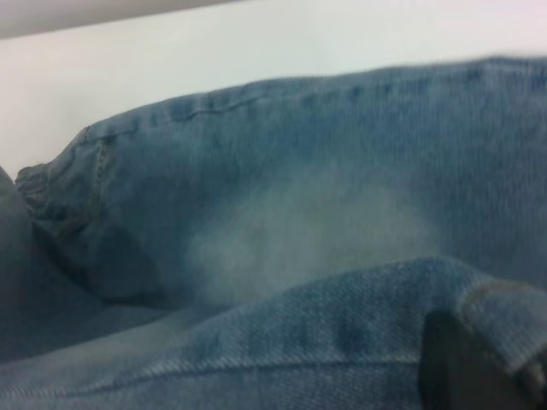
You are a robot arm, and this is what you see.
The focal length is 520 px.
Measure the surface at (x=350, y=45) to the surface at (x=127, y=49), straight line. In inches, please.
About 10.4 in apart.

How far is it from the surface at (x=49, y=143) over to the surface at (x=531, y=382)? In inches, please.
Just about 21.4 in.

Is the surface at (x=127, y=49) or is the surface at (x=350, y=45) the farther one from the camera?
The surface at (x=127, y=49) is more distant.

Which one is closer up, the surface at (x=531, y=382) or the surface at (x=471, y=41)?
The surface at (x=531, y=382) is closer to the camera.

